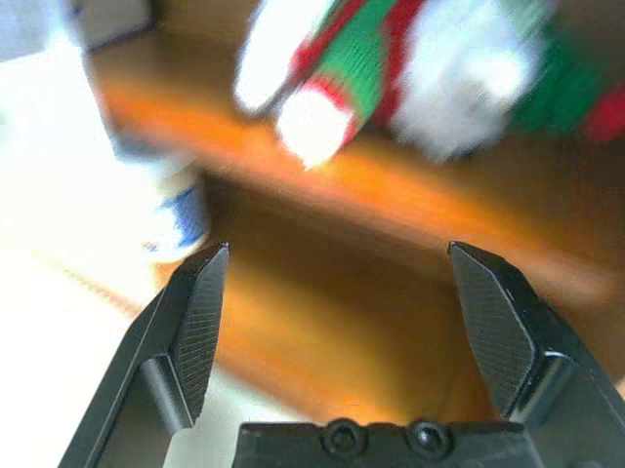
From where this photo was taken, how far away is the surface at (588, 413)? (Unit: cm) 6.5 cm
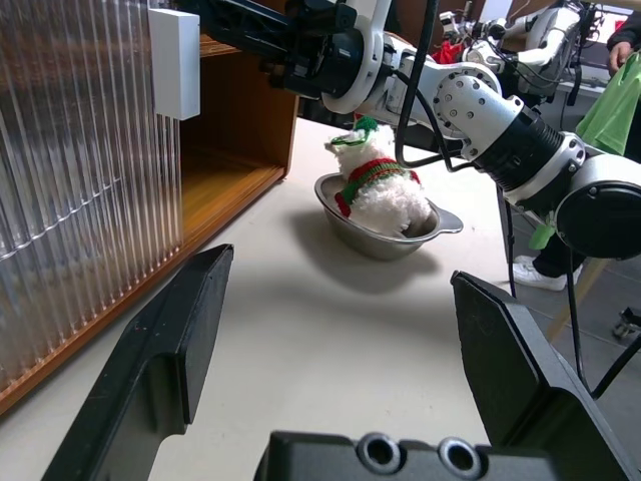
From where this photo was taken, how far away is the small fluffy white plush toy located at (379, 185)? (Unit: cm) 37.9 cm
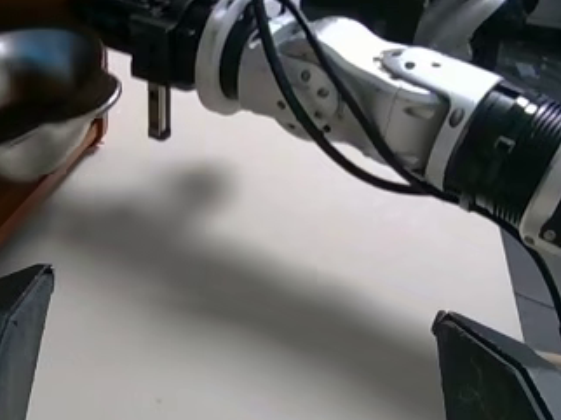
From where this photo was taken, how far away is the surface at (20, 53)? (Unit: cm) 40.0 cm
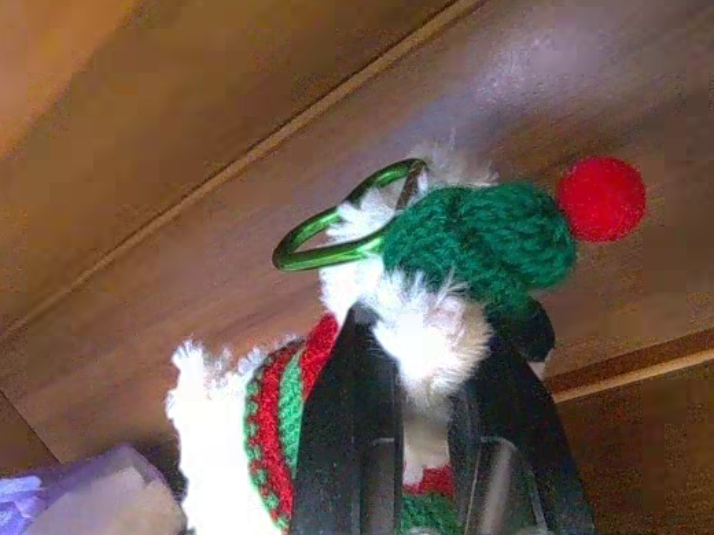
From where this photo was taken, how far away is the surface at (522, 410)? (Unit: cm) 7.7 cm
